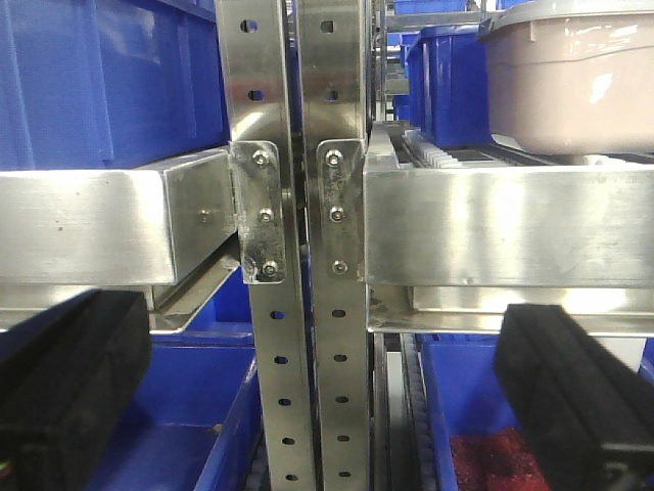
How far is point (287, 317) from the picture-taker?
47.4 centimetres

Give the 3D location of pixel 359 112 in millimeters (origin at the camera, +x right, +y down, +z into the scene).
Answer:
(34, -84, 383)

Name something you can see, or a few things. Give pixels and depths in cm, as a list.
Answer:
- perforated uprights (325, 308): 46.1 cm
- white bin (571, 87): 49.7 cm

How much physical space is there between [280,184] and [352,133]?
72 mm

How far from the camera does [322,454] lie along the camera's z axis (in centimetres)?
55.9

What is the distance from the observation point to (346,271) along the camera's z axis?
437 millimetres

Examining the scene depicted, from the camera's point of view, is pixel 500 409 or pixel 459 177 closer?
pixel 459 177

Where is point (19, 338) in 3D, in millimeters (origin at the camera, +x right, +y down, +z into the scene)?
(-54, 21, 92)

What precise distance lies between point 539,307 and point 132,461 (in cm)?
94.6

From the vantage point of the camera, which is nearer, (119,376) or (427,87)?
(119,376)

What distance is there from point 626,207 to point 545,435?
228 millimetres

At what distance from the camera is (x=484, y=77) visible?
2.337ft

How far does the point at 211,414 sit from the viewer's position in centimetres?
91.6

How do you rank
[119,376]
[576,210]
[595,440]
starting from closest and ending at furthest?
[595,440], [119,376], [576,210]

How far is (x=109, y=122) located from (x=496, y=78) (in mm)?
398

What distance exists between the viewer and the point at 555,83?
1.634 ft

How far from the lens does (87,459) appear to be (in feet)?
0.294

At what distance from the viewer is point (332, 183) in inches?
15.72
